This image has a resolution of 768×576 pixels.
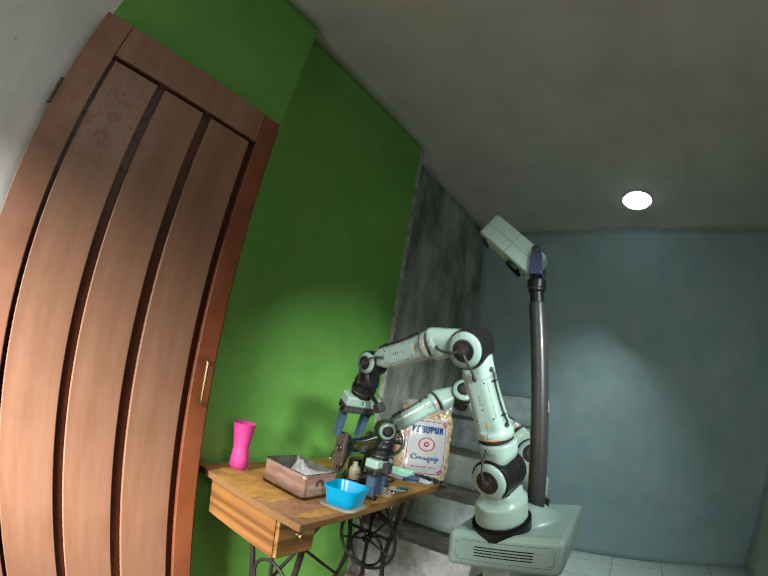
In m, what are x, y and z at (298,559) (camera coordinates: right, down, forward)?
(-0.275, 0.873, 1.038)

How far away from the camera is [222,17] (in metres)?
1.105

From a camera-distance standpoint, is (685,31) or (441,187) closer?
(685,31)

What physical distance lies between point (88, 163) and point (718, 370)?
3.591 meters

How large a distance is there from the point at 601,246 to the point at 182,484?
10.525ft

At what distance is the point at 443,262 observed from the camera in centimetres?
285.0

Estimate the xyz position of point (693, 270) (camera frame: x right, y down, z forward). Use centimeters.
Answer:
(239.4, -13.5, 239.0)

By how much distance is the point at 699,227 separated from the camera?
239.8 cm

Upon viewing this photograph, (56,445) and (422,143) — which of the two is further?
(422,143)

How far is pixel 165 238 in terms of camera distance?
3.323 feet

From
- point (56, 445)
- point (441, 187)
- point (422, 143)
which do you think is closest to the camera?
point (56, 445)

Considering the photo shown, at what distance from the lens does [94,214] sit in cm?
82.1

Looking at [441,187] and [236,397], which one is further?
[441,187]

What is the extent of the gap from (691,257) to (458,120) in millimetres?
2141

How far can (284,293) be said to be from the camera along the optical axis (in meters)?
1.518

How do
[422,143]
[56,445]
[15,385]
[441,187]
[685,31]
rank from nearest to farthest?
1. [15,385]
2. [56,445]
3. [685,31]
4. [422,143]
5. [441,187]

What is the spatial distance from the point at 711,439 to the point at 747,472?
1.401ft

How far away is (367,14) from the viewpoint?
4.570 feet

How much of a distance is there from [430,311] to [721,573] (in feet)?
9.843

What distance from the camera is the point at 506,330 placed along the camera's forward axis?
10.466ft

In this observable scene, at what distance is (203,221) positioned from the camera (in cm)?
110.4

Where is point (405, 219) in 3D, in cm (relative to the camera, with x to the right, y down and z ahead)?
(12.3, -39.1, 222.2)

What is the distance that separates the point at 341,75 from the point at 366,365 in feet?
4.758
